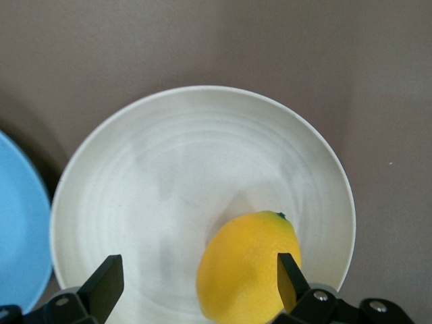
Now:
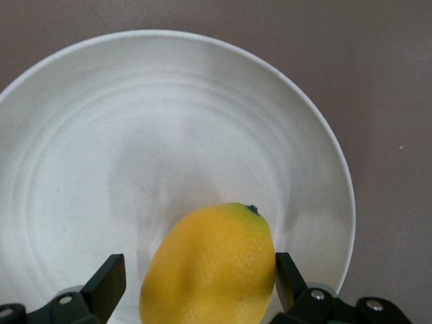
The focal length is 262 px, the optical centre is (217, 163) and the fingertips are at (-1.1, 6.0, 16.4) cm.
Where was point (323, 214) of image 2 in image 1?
[330, 219]
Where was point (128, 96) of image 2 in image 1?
[175, 131]
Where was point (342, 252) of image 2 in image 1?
[346, 248]
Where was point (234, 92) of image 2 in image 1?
[258, 125]
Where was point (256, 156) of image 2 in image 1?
[275, 173]
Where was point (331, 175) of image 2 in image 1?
[335, 188]
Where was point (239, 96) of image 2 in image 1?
[262, 128]
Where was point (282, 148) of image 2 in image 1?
[296, 167]
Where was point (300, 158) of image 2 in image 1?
[310, 175]
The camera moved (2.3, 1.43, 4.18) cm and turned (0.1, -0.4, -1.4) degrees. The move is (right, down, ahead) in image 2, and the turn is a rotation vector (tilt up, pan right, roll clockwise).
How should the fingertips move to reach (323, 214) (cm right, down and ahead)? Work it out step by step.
Same point in image 1: (330, 219)
Lens distortion: small
Without the rotation = (330, 219) rotated by (-0.1, 0.4, 1.4) degrees = (331, 222)
Shift in x = 331 - 323 = 8 px, too small to triangulate
Depth by eye ≈ 16.2 cm
Right of the camera = (x - centre x) · depth / focal length = (323 - 217) · 16.2 / 262 = 6.6 cm
Down from the camera = (y - centre y) · depth / focal length = (214 - 163) · 16.2 / 262 = 3.2 cm
From the fingertips = (right, down, depth) - fingertips = (6.6, 3.2, 16.2) - (-1.1, 6.0, 16.4) = (7.7, -2.8, -0.2) cm
If I closed now, would that point be between the fingertips? no
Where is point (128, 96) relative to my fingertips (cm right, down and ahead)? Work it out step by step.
Same point in image 1: (175, 131)
Lens distortion: small
Without the rotation = (175, 131) rotated by (-0.1, 0.4, 1.4) degrees = (178, 131)
Shift in x = 178 - 128 = 50 px
Pixels from centre = 178 - 217 = -39 px
Depth = (focal length · move right - pixels from centre · move ahead) / shift = (262 · 2.3 - (-39) · 4.18) / 50 = (602.6 - (-163.02)) / 50 = 765.62 / 50 = 15.3 cm
Right of the camera = (x - centre x) · depth / focal length = (128 - 217) · 15.3 / 262 = -5.2 cm
Down from the camera = (y - centre y) · depth / focal length = (96 - 163) · 15.3 / 262 = -3.9 cm
From the fingertips = (right, down, depth) - fingertips = (-5.2, -3.9, 15.3) - (-1.1, 6.0, 16.4) = (-4.1, -9.9, -1.1) cm
If I closed now, would that point be between the fingertips? no
